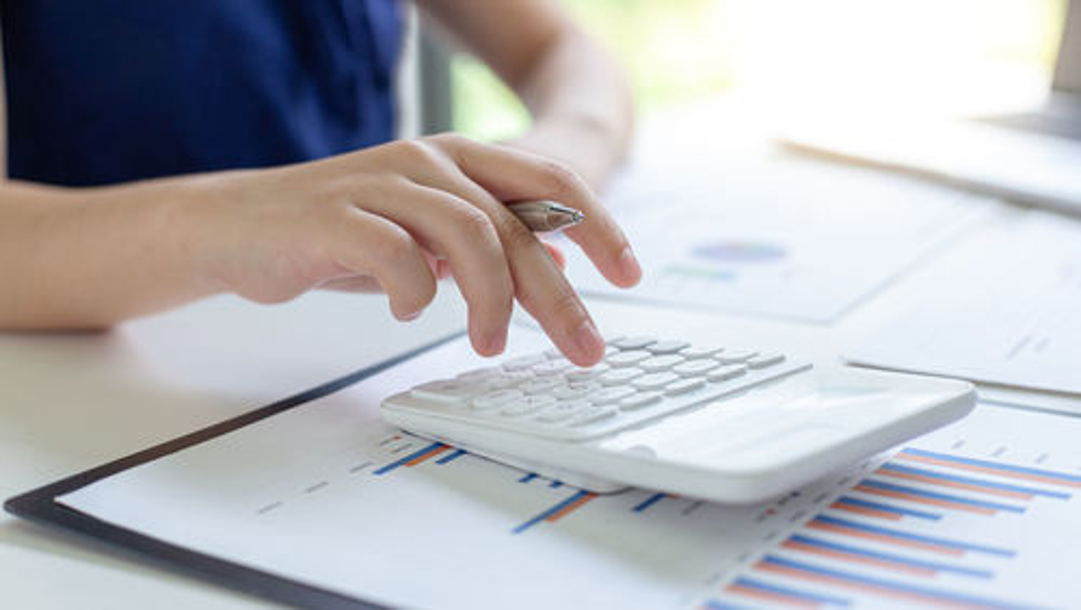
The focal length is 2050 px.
Prompt: Determine the length of the white calculator @ (x=677, y=416). Roughly is fine. Use a full sentence.
Response: Tip to tip, the white calculator @ (x=677, y=416) measures about 177 millimeters.

Prompt: I'm curious how wide the silver pen @ (x=545, y=215) is. Roughly is fine. Use a full sentence.
Response: The estimated width of the silver pen @ (x=545, y=215) is 10 millimeters.

Prompt: How far is the silver pen @ (x=545, y=215) located from the paper document @ (x=775, y=234)? Roughly is fine. Use a full sentence.
Response: The straight-line distance between the silver pen @ (x=545, y=215) and the paper document @ (x=775, y=234) is 253 millimeters.

Prompt: Which is closest to the camera between the paper document @ (x=775, y=234) and the silver pen @ (x=545, y=215)? Use a full sentence.
Response: Comparing how far the paper document @ (x=775, y=234) and the silver pen @ (x=545, y=215) are from the camera, the nearer is the silver pen.

